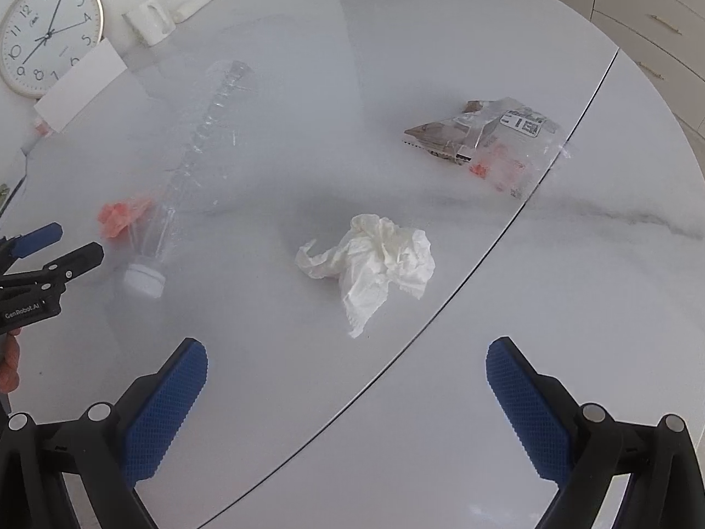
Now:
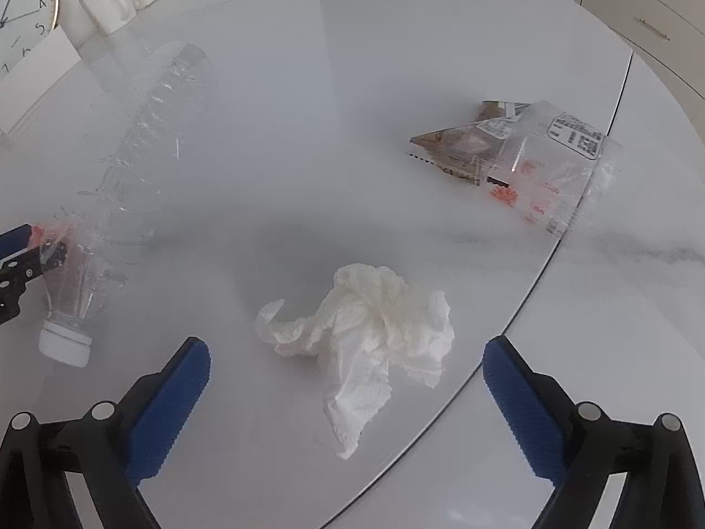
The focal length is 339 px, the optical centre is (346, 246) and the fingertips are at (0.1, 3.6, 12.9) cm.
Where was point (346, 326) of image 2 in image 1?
[357, 250]
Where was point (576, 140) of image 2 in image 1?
[521, 124]
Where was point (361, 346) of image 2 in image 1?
[366, 263]
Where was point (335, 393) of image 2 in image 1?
[348, 291]
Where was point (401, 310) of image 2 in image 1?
[395, 243]
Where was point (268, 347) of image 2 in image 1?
[303, 272]
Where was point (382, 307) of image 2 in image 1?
[382, 241]
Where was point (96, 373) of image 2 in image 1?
[164, 309]
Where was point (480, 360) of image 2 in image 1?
[456, 286]
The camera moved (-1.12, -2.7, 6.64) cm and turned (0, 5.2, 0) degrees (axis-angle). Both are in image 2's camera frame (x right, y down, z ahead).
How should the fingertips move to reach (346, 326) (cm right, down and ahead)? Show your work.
Same point in image 1: (357, 250)
Lens distortion: small
With the camera's turn undone = (357, 250) rotated by (0, -5.2, 0) degrees = (326, 250)
Parallax in y = 250 - 326 = -76 px
Pixels from centre = 250 - 246 = 4 px
Depth = (focal length * move down - pixels from centre * move ahead) / parallax = (339 * (-2.7) - 4 * 6.64) / (-76) = (-915.3 - 26.56) / (-76) = -941.86 / (-76) = 12.4 cm
Right of the camera = (x - centre x) * depth / focal length = (346 - 346) * 12.4 / 339 = 0.0 cm
Down from the camera = (y - centre y) * depth / focal length = (326 - 246) * 12.4 / 339 = 2.9 cm
Offset = (right, down, depth) - fingertips = (0.0, 2.9, 12.4) - (0.1, 3.6, 12.9) = (-0.1, -0.7, -0.5) cm
If I closed now, would that point be between the fingertips? yes
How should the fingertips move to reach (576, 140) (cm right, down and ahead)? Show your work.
Same point in image 1: (521, 124)
Lens distortion: too large to triangulate
Depth by eye: about 11.9 cm
Right of the camera: about 10.2 cm
Down from the camera: about -4.7 cm
Offset = (right, down, depth) - fingertips = (10.2, -4.7, 11.9) - (0.1, 3.6, 12.9) = (10.1, -8.3, -1.0) cm
If I closed now, would that point be between the fingertips? no
